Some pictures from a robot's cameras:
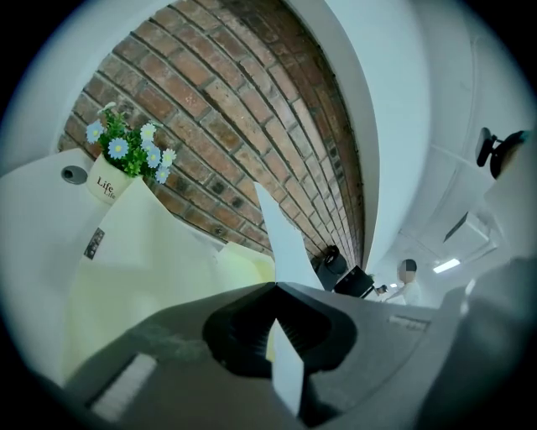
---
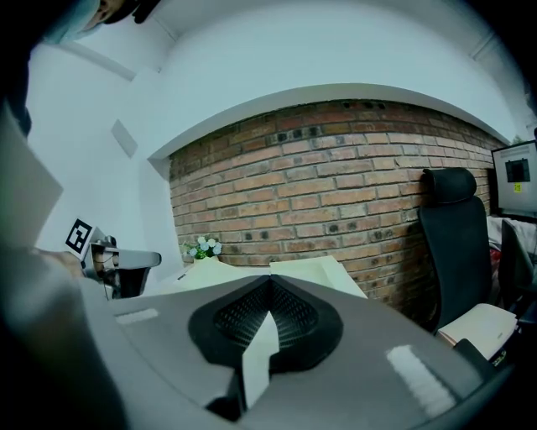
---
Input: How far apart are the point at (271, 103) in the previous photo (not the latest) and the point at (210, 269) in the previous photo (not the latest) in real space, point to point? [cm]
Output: approximately 48.3 centimetres
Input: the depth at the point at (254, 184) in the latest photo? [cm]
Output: approximately 54.1 centimetres
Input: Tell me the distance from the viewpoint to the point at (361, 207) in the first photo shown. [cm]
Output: approximately 81.8 centimetres
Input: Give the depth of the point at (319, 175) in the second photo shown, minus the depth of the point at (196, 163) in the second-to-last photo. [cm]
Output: 18.4 centimetres
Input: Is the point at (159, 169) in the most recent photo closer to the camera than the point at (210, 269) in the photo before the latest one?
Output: no
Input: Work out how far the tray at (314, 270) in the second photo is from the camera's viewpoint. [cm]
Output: approximately 42.6 centimetres
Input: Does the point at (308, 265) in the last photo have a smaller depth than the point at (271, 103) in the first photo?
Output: no
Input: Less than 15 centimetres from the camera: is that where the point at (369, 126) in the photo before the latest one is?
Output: no
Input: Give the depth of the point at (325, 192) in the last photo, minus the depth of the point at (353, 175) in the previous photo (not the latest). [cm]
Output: -12.3 centimetres
